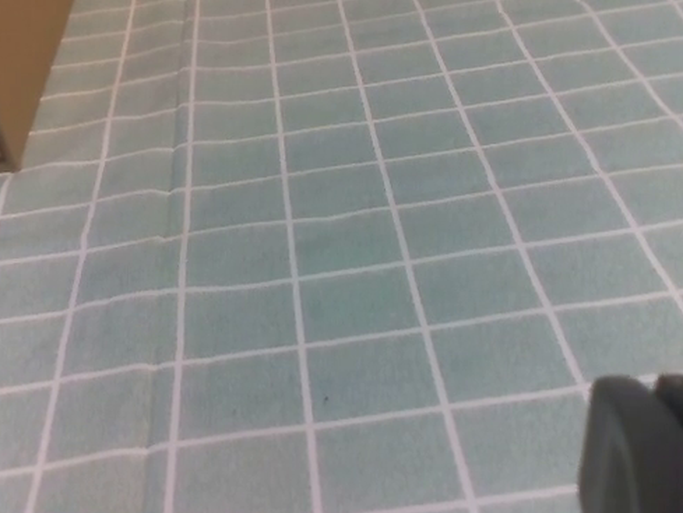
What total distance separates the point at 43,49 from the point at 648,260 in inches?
14.67

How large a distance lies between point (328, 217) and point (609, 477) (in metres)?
0.280

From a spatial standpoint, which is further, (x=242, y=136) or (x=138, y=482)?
(x=242, y=136)

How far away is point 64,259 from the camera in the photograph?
374mm

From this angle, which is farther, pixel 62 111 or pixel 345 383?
pixel 62 111

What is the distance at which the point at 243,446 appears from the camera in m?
0.283

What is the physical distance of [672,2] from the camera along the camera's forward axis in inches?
19.87

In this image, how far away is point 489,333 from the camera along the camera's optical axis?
0.312m

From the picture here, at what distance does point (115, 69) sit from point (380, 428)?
1.075 feet

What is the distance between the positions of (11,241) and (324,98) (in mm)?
179

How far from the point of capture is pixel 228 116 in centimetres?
45.8

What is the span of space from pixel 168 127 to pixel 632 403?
38.6 centimetres

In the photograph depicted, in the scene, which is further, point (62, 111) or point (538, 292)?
point (62, 111)

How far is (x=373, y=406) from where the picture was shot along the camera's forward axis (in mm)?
291

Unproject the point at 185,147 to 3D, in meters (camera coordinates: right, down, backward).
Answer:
(-0.081, -0.057, -0.438)

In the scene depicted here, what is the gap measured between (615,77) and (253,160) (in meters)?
0.192

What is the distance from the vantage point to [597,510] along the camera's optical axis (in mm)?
109

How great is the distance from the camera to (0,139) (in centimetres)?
42.2

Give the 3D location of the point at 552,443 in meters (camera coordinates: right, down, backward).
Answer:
(0.068, 0.060, -0.272)

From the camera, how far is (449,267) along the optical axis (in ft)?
1.127

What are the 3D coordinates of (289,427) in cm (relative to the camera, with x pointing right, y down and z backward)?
(-1.8, 5.9, -28.8)
